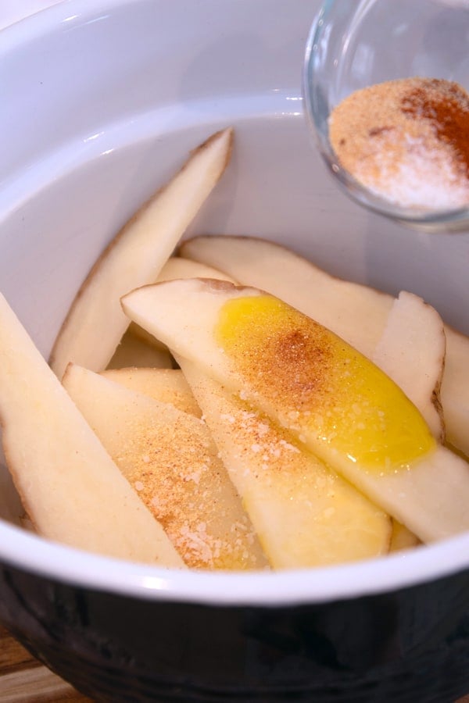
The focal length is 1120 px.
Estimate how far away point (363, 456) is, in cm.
24.9
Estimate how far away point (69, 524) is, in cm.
23.8
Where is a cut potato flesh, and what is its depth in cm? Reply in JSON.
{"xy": [135, 260], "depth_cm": 29.8}
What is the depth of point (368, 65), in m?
0.281
